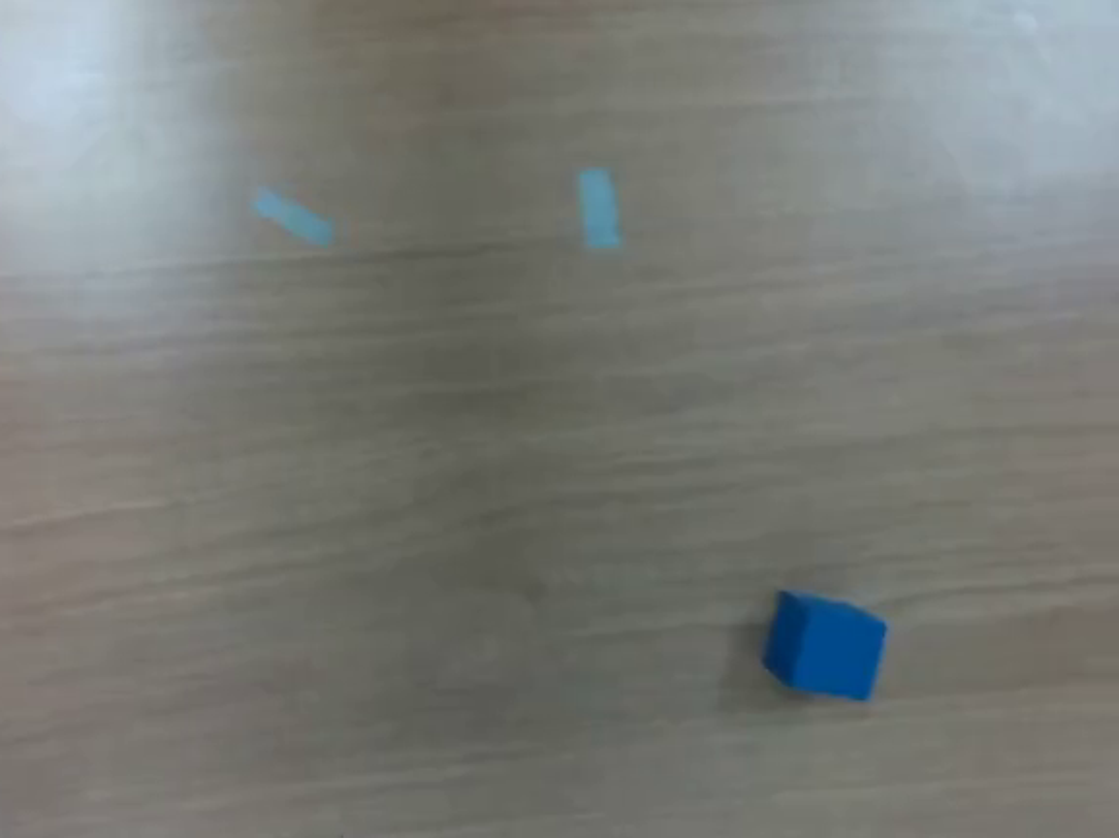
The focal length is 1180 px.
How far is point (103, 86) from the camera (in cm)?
34.6
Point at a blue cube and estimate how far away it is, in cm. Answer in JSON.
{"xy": [823, 648], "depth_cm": 35.8}
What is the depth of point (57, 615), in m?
0.363
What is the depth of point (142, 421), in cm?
35.8
